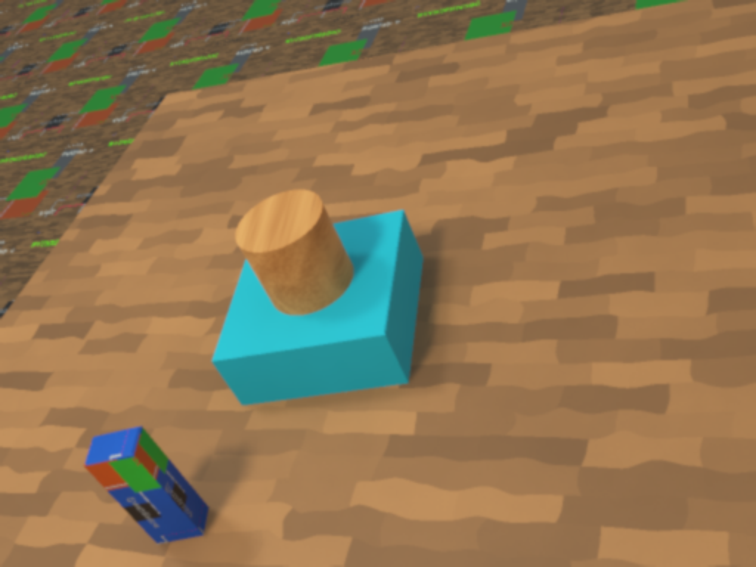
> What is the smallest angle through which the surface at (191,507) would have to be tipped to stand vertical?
0°
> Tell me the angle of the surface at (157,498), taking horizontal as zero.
90°
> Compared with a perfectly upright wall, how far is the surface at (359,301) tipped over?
90°
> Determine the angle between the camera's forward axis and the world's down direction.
51°
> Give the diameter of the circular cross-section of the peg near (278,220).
0.039 meters
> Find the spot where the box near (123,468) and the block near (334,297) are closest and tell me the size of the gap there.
0.052 meters
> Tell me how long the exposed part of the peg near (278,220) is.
0.037 meters
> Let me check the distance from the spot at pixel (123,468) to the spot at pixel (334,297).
0.110 meters
